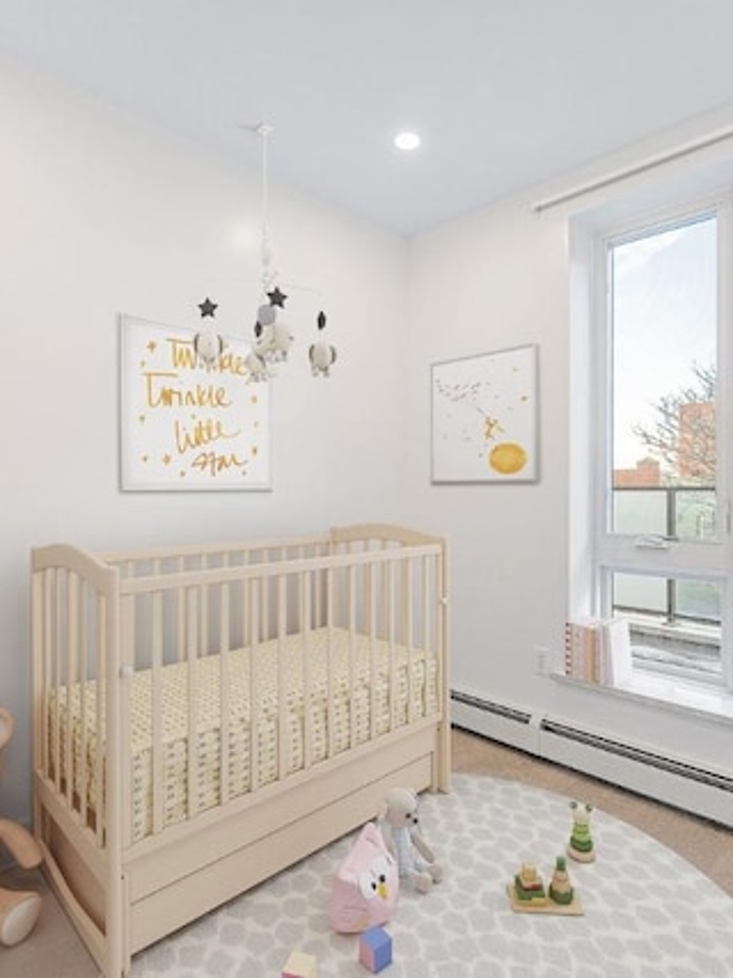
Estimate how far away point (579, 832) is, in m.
1.973
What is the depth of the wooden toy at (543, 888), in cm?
174.4
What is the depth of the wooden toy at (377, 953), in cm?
151.2
